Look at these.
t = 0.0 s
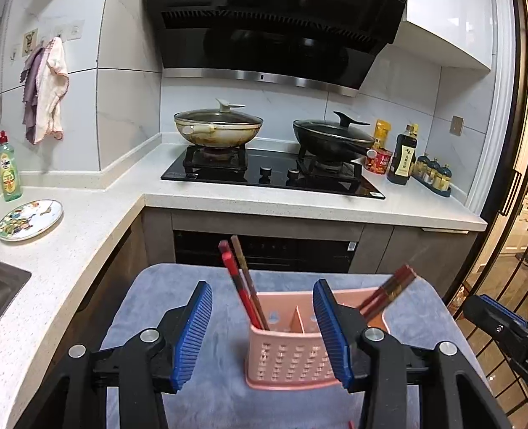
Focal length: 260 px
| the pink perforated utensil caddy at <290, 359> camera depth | 10.6 in |
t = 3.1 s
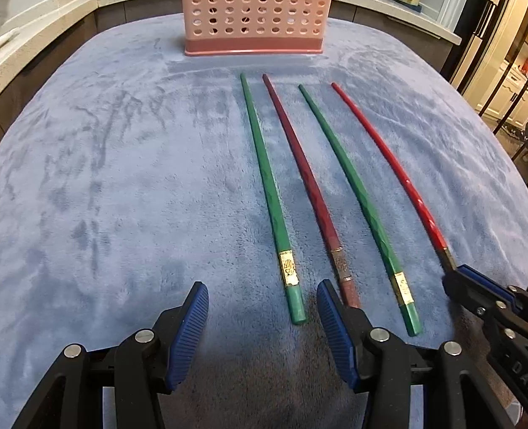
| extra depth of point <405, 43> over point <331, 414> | 24.0 in |
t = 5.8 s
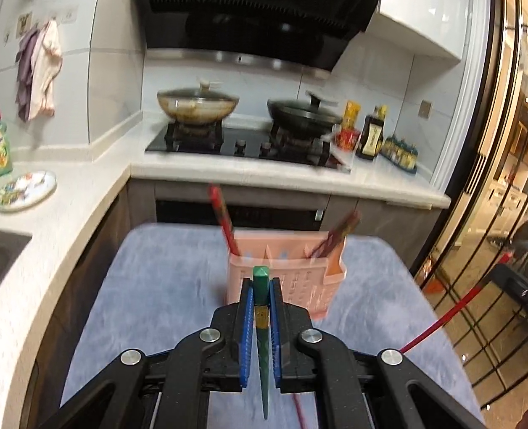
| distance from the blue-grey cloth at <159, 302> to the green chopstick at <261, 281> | 14.3 in |
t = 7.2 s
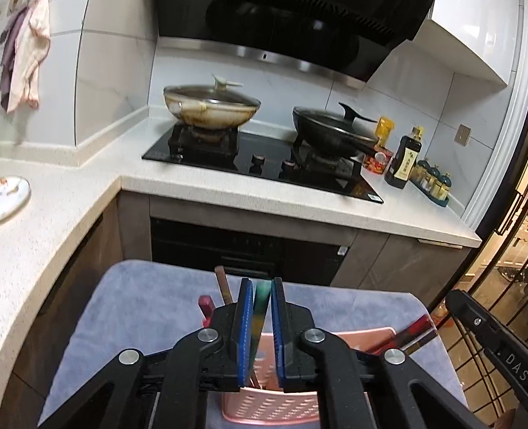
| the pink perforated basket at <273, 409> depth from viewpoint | 8.6 in |
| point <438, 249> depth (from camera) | 31.7 in |
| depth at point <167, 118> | 41.1 in |
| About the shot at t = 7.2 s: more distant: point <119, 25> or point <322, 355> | point <119, 25> |
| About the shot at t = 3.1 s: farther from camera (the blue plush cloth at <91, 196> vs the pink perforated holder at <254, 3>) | the pink perforated holder |
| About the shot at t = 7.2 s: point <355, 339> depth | 10.1 in |
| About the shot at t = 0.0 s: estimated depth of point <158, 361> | 2.7 in |
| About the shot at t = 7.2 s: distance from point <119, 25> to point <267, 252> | 32.4 in |
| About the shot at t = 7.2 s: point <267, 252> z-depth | 29.3 in |
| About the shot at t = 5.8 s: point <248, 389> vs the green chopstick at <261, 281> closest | the green chopstick at <261, 281> |
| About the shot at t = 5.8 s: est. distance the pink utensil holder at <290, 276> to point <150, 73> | 47.1 in |
